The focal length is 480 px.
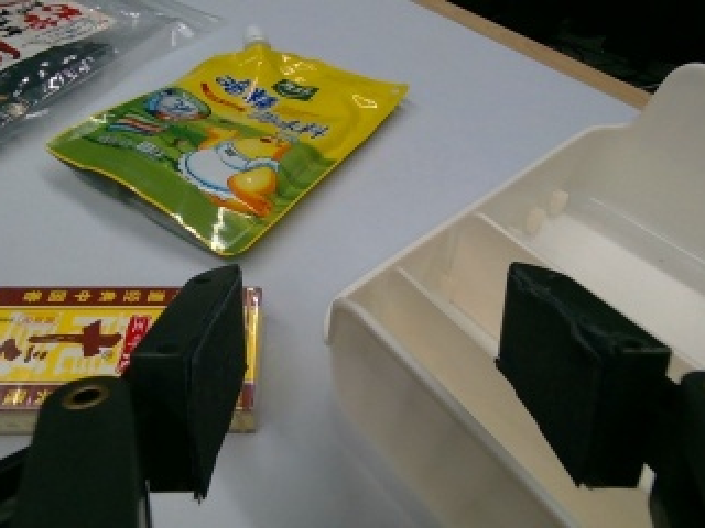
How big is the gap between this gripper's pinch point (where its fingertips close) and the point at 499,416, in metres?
0.095

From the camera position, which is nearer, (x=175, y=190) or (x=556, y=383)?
(x=556, y=383)

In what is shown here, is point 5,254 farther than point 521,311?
Yes

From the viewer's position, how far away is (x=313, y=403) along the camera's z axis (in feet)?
0.684

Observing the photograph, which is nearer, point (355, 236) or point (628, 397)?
point (628, 397)

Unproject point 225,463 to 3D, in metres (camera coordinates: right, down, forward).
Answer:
(-0.051, 0.080, 0.189)

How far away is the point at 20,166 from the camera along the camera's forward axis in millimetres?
290

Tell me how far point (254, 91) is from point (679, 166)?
0.891 feet

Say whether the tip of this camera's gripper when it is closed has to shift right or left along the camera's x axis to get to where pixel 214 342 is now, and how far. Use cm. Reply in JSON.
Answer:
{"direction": "left", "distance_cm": 2.6}

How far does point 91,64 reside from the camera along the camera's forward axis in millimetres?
349

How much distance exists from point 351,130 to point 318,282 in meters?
0.125

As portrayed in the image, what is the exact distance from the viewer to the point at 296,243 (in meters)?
0.268

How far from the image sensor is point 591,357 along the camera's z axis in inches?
2.84

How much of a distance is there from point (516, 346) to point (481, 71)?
0.370 metres

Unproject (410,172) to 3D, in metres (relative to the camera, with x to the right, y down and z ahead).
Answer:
(0.038, -0.060, 0.316)

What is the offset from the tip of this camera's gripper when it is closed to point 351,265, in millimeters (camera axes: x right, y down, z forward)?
(-5, -6, 148)

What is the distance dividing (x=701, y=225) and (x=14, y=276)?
36.3 centimetres

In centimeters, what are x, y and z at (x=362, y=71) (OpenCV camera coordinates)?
(0.8, -15.9, 39.5)

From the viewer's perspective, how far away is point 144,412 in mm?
67

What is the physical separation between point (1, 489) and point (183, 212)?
204 millimetres

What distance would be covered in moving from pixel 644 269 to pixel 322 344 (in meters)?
0.186

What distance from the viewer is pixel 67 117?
325 mm

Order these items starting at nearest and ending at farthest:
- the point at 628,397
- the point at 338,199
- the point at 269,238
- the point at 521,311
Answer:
the point at 628,397 < the point at 521,311 < the point at 269,238 < the point at 338,199

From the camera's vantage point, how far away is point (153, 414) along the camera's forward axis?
6.7 centimetres

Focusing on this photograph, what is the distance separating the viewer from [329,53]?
0.410m

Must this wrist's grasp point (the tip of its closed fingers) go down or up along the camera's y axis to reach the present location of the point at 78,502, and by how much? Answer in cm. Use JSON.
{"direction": "down", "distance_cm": 1.8}

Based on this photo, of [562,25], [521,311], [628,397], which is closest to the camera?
[628,397]
